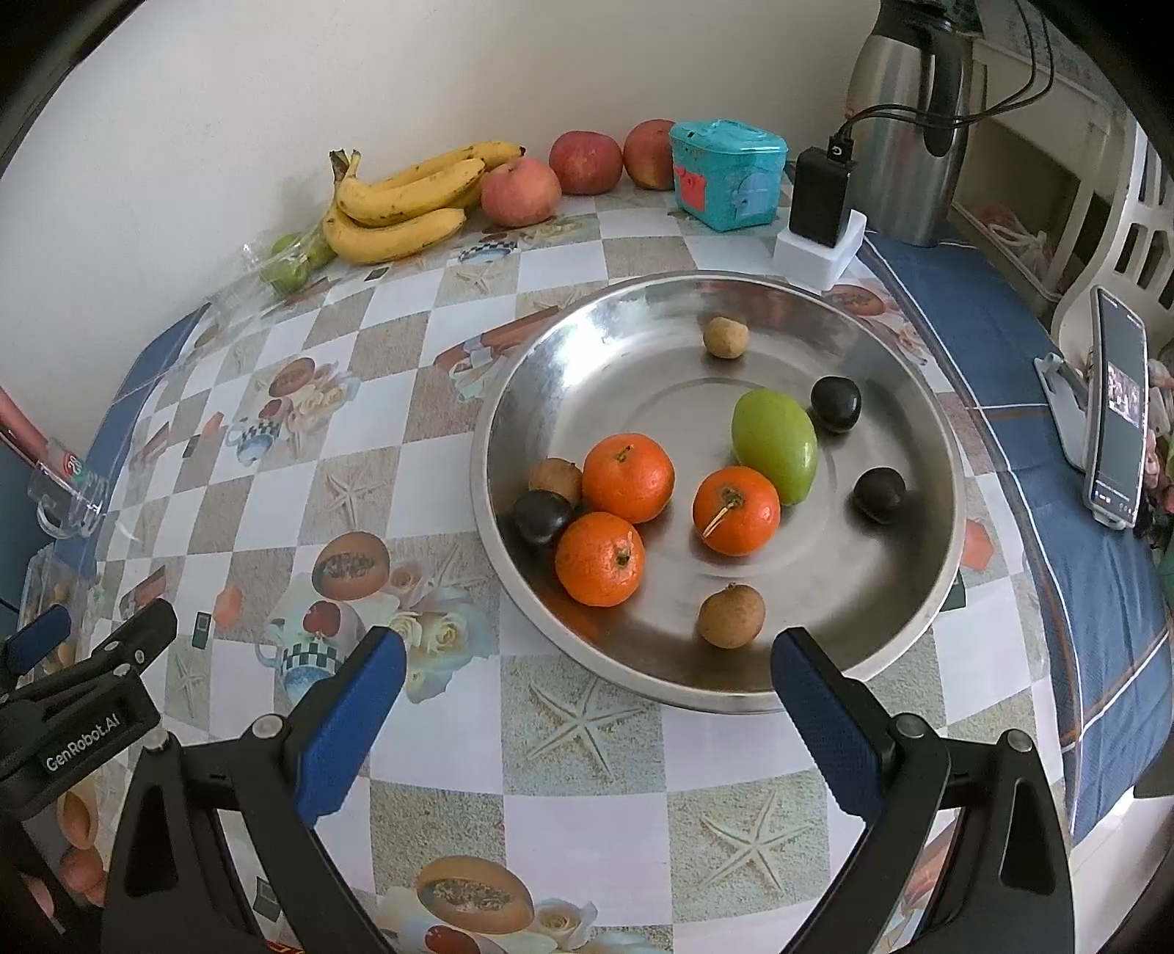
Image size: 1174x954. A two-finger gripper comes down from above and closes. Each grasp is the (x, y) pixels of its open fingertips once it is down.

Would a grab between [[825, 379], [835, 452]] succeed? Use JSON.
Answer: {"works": true}

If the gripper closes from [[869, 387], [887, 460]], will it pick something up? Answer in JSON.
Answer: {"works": false, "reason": "misses"}

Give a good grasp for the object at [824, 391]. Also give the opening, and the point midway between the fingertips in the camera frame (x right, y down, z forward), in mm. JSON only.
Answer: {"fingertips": [[790, 391], [871, 436]], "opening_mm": 51, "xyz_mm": [131, -49, 210]}

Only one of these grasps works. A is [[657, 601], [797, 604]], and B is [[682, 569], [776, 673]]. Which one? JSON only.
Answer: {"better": "A", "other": "blocked"}

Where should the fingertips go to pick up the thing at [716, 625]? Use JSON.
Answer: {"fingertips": [[658, 606], [797, 633]]}

